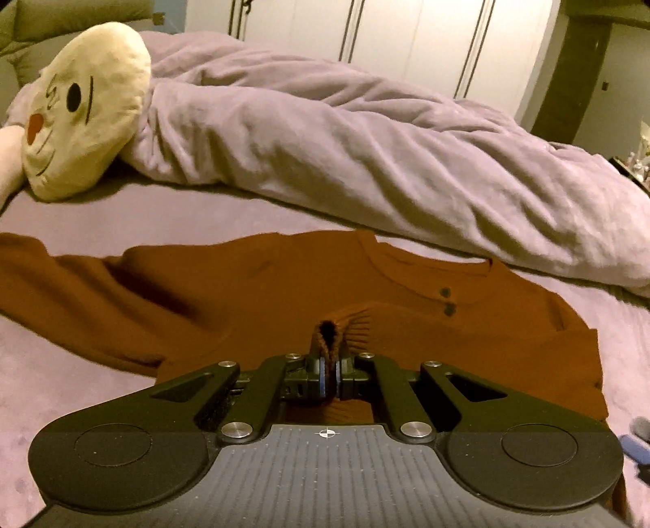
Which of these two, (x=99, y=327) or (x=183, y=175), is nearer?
(x=99, y=327)

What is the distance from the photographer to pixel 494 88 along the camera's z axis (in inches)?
62.05

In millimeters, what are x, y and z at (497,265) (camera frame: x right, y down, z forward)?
(233, -5, 369)

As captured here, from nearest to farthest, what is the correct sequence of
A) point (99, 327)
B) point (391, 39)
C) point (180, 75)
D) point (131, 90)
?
1. point (99, 327)
2. point (131, 90)
3. point (180, 75)
4. point (391, 39)

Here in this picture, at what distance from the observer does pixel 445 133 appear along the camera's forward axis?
411 millimetres

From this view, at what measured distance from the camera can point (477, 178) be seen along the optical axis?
1.238 ft

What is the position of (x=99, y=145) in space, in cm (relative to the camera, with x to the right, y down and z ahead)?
(-30.5, -16.6, 30.0)

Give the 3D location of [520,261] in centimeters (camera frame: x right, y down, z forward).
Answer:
(28.9, -1.0, 38.6)

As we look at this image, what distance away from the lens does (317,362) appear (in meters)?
0.11

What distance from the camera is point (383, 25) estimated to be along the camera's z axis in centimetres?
146.8

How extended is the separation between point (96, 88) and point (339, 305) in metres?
0.42

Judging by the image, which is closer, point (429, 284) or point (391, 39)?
point (429, 284)

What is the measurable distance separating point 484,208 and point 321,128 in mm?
244

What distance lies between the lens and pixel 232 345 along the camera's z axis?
23.2 centimetres

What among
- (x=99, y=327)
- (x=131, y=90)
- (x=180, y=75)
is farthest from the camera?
(x=180, y=75)

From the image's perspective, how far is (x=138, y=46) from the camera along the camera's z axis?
10.65 inches

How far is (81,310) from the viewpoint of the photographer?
215 millimetres

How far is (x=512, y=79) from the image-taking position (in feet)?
4.88

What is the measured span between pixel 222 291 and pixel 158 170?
0.826 feet

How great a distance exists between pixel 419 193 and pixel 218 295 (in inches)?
10.59

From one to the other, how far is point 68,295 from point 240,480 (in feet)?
0.98

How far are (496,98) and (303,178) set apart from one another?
6.680ft

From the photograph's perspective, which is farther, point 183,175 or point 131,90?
point 183,175
